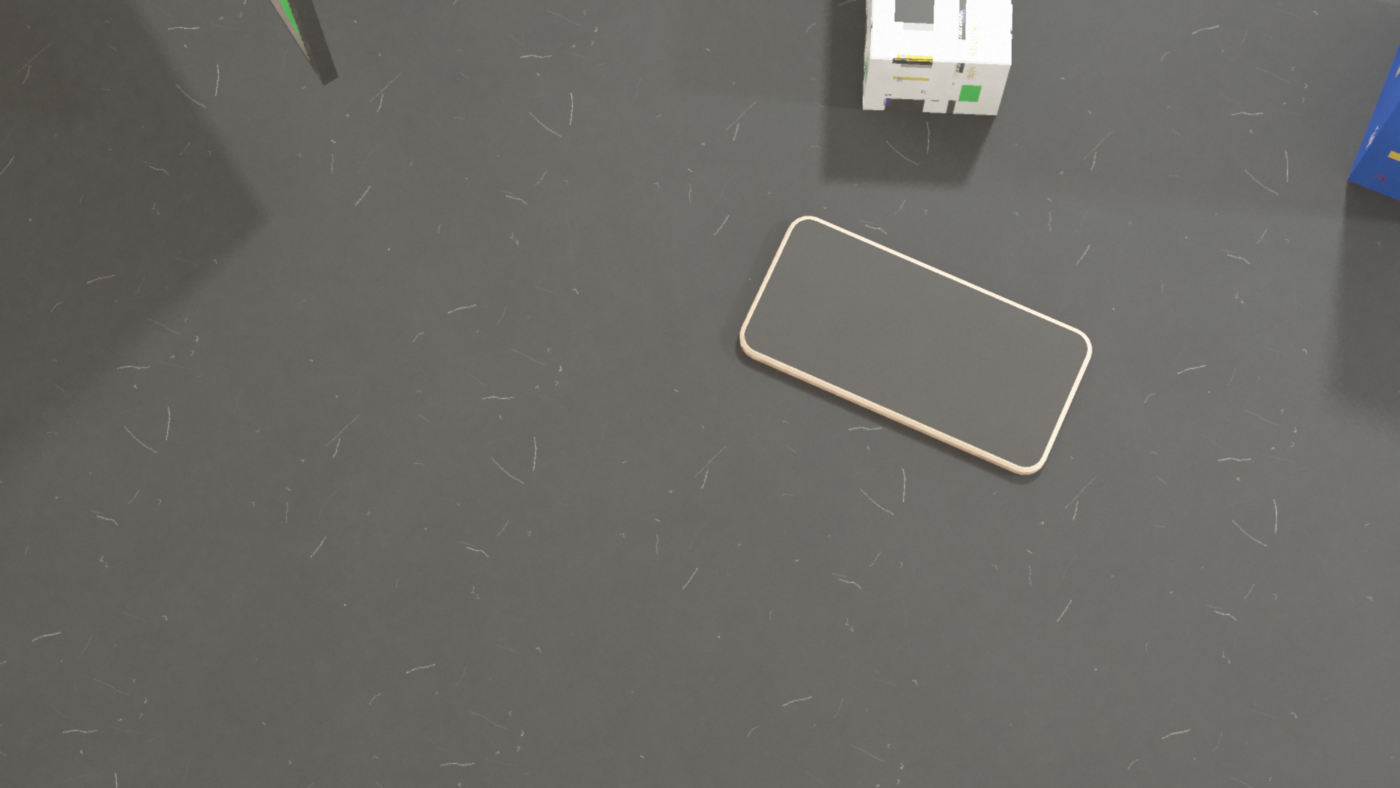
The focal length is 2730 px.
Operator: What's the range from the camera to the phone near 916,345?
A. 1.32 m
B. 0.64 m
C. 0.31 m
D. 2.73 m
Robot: A. 1.32 m
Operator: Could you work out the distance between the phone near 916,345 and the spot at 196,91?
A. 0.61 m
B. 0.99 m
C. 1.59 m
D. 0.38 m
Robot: D. 0.38 m
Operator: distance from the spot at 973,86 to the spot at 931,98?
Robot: 0.03 m
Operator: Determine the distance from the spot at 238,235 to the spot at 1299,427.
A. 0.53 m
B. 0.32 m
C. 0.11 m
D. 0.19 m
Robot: A. 0.53 m
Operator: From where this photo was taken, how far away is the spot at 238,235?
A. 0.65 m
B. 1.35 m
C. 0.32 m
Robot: B. 1.35 m
